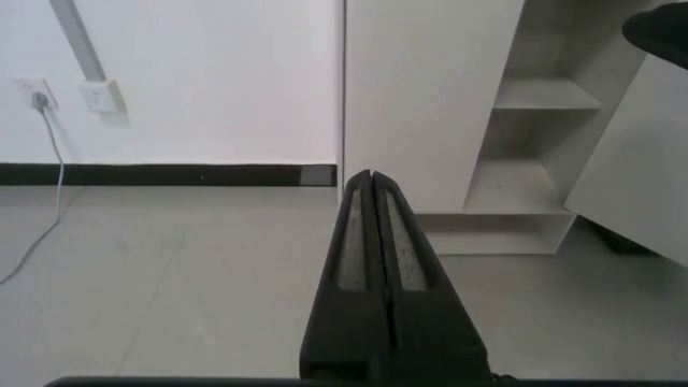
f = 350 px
Prompt: What is the depth value of the spot at 257,212? (Unit: mm) Just the number.
Response: 811

Prompt: What is the depth value of the spot at 665,185? (Unit: mm) Just the number.
Response: 516

Prompt: What is the depth value of the floor at 161,290? (Unit: mm) Just the number.
Response: 652

Prompt: What is the depth value of the spot at 44,33? (Unit: mm) Just the number.
Response: 673

Prompt: What is the depth value of the spot at 264,333? (Unit: mm) Just the number.
Response: 591

Prompt: What is the depth value of the spot at 228,119? (Unit: mm) Just the number.
Response: 780

